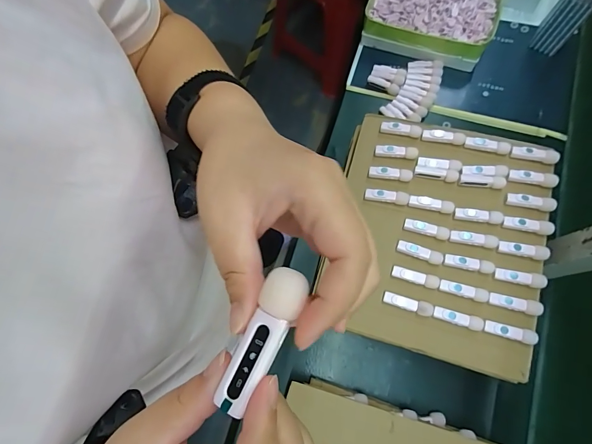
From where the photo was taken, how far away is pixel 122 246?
0.689ft

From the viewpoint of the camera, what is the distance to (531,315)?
0.47 metres

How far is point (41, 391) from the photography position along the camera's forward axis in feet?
0.59

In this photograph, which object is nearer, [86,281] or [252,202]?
[252,202]

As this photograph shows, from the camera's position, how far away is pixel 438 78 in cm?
67.6

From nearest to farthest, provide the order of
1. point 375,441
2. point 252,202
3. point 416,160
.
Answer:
point 252,202 → point 375,441 → point 416,160

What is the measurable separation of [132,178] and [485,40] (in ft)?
2.24

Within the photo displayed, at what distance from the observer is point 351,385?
55.0 centimetres

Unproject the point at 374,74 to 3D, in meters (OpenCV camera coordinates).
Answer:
(0.152, -0.286, 0.691)

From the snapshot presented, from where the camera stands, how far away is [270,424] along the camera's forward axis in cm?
13.9

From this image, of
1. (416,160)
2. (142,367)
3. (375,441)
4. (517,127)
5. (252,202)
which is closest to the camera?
(252,202)

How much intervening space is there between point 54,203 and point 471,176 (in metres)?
0.52

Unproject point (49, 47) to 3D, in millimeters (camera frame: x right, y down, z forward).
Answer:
(-125, -88, 178)

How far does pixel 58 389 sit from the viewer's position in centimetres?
18.6

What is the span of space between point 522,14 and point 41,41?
0.84 m

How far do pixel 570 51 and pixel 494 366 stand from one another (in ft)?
1.97

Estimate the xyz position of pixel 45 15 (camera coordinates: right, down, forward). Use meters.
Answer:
(-0.128, -0.105, 0.178)

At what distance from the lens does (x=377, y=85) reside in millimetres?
691

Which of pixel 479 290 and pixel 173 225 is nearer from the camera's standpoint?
pixel 173 225

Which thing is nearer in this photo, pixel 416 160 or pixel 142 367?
pixel 142 367

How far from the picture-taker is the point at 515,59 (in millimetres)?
684

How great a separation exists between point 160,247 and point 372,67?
2.035 feet

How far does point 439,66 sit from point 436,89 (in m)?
0.05
